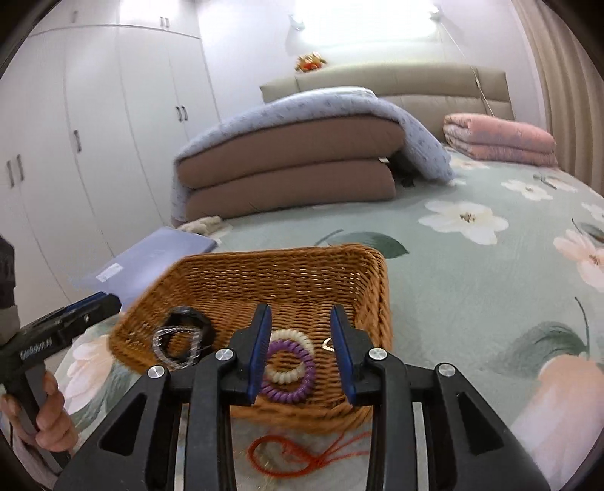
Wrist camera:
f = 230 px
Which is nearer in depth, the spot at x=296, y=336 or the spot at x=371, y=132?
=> the spot at x=296, y=336
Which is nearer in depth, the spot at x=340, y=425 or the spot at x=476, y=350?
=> the spot at x=340, y=425
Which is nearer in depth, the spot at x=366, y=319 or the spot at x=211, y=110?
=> the spot at x=366, y=319
